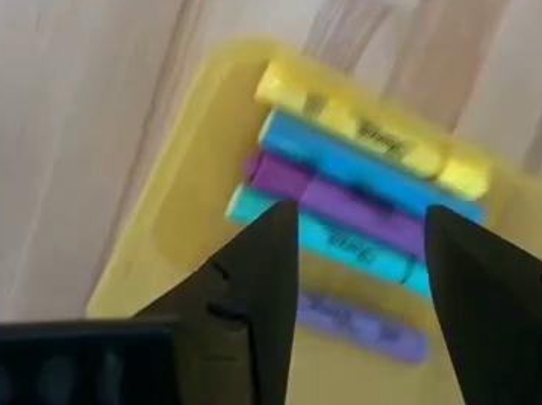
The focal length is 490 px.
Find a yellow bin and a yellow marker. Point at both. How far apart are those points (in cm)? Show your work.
Yellow bin: at (176, 230), depth: about 23.2 cm
Yellow marker: at (371, 127), depth: about 22.4 cm
Difference in the image plane: about 10.4 cm
Depth difference = 23.2 - 22.4 = 0.8 cm
Distance = sqrt(difference in the image plane^2 + depth difference^2) = sqrt(10.4^2 + 0.8^2) = 10.4 cm
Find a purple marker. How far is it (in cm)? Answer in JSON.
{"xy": [330, 316], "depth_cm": 23.6}
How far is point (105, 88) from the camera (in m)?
0.21
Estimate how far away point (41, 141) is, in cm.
21.3
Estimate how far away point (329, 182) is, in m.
0.22
